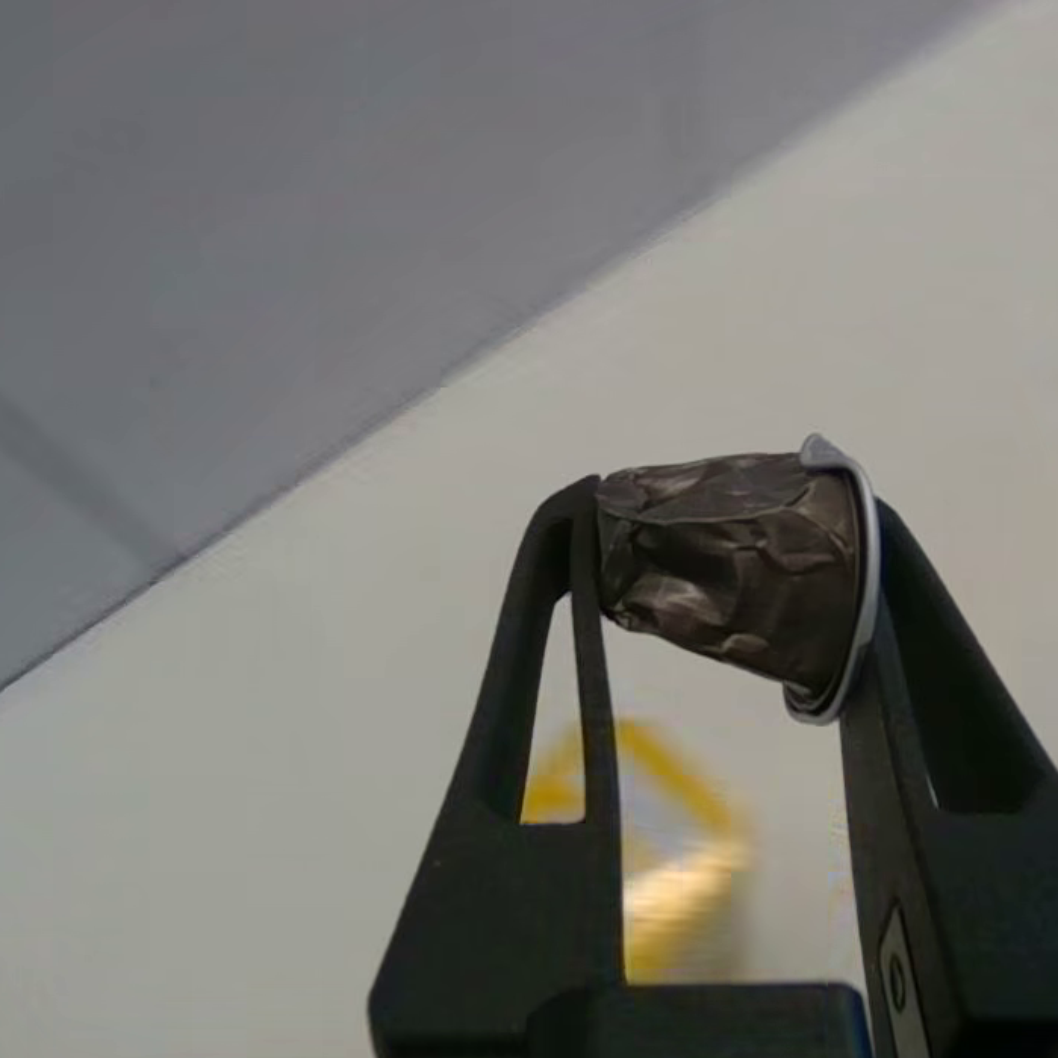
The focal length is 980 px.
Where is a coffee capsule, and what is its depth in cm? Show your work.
Position in the image: (739, 572)
Opposite edges: (601, 591), (878, 577)
Size in pixels = √((878 − 601)² + (591 − 577)²) = 277 px
Actual size ≈ 3.0 cm
Distance = focal length × actual size / size in pixels = 980 × 3.0 / 277 = 10.6 cm
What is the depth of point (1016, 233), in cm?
62.3
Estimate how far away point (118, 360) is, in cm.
47.4
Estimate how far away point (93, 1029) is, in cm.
46.6
